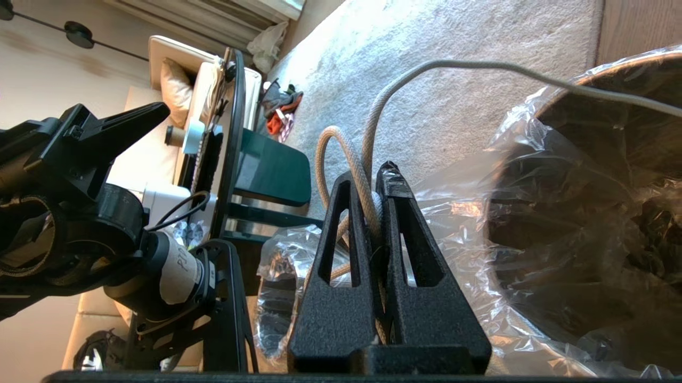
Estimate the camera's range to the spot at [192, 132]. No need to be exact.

Judging by eye, the spot at [192, 132] is 106 cm from the camera.

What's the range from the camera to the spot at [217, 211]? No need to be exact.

The spot at [217, 211] sits 67 cm from the camera.

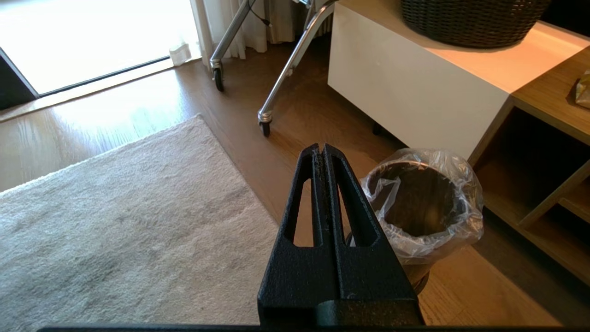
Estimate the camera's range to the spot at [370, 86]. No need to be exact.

Judging by eye, the spot at [370, 86] is 97 cm from the camera.

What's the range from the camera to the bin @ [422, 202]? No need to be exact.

The bin @ [422, 202] sits 69 cm from the camera.

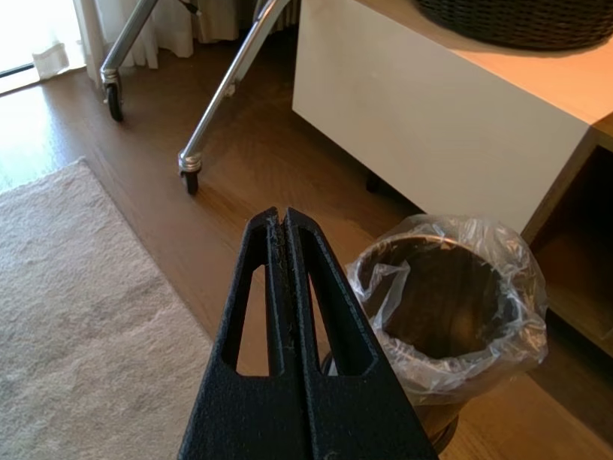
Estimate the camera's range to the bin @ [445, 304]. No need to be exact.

Judging by eye, the bin @ [445, 304] is 72 cm from the camera.

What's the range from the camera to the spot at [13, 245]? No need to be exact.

The spot at [13, 245] sits 97 cm from the camera.

